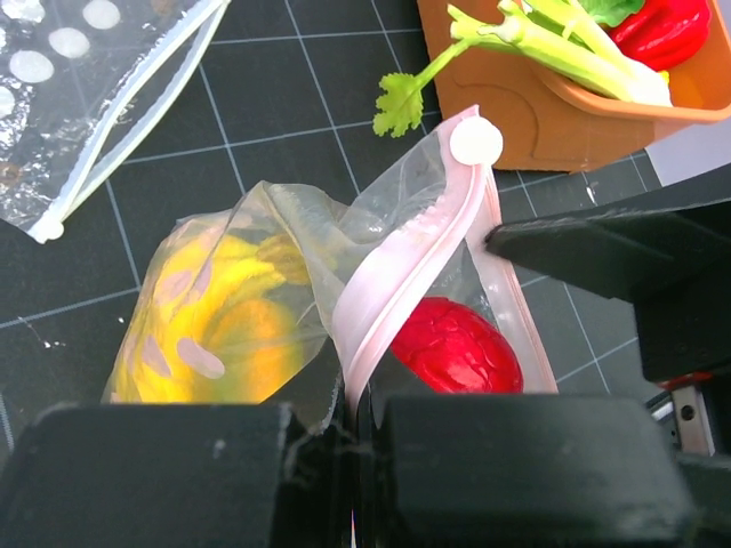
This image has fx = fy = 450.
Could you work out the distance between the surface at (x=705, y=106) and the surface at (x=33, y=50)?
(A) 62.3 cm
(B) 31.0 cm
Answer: (A)
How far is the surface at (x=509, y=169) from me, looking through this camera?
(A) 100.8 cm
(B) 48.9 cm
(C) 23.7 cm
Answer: (B)
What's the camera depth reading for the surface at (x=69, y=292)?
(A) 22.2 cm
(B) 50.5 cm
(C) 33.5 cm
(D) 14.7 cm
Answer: (C)
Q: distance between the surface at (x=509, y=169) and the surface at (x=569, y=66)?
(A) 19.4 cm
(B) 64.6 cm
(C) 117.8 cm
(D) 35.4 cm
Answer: (A)
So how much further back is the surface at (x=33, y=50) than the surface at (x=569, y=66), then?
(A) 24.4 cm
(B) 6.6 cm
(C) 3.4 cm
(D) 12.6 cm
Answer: (B)
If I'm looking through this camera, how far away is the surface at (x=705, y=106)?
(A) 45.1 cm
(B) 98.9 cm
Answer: (A)
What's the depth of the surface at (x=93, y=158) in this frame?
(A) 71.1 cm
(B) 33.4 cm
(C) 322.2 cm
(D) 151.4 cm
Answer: (B)
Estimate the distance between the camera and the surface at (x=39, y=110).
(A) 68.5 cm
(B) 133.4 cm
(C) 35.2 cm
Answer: (C)
